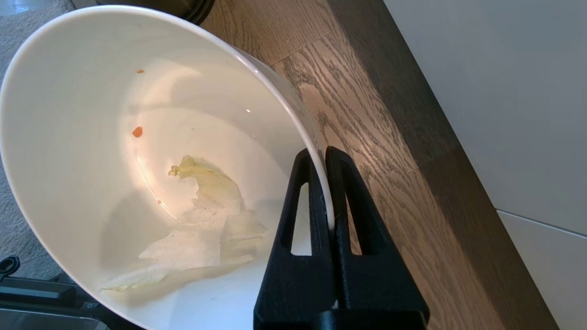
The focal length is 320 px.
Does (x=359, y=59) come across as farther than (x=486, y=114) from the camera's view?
Yes

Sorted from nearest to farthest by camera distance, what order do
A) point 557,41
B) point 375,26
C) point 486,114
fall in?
point 557,41, point 486,114, point 375,26

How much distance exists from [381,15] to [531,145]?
368 mm

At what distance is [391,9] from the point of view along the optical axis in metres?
0.474

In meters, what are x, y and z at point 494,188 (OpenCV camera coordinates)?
(0.298, 0.035, 0.467)

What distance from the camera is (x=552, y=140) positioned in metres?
0.311

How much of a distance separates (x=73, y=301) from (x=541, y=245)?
24.09 inches

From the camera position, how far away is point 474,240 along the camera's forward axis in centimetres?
60.8

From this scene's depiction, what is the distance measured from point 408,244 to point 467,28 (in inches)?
15.84

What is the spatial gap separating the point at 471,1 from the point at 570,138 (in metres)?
0.162

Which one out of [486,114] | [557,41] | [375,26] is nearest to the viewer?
[557,41]

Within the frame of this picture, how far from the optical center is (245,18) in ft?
1.954

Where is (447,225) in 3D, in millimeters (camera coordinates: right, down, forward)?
(296, 116, 606)

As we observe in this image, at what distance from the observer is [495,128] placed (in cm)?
38.8

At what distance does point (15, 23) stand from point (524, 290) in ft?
3.588

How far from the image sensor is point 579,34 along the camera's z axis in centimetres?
23.5

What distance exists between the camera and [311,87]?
1.962 ft

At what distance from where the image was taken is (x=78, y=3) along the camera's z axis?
59.1 cm

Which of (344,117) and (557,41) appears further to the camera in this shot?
(344,117)

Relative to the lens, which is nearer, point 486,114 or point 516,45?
point 516,45

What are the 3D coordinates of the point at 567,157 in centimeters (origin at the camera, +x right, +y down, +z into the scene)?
(26.6, -0.8, 30.3)

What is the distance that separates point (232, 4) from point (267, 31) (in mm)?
81

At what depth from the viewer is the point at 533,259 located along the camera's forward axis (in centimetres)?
46.5
